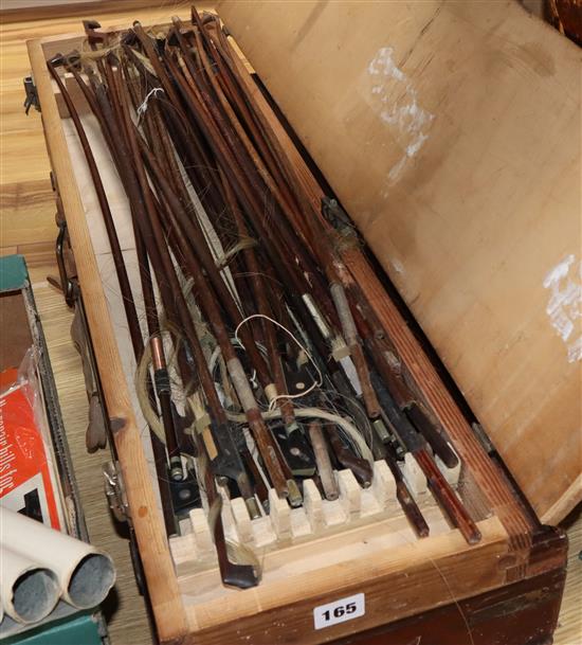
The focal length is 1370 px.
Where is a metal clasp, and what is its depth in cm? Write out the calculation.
Pixel: (115, 491)
Edges: (108, 462), (123, 521)
Size in pixels = √((123 − 108)² + (521 − 462)²) = 61 px
Real size ≈ 5.5 cm
Distance from the camera = focal length × real size ÷ size in pixels = 1370 × 5.5 ÷ 61 = 123.5 cm
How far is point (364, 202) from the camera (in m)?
1.376
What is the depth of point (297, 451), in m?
1.224
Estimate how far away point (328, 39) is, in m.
1.517
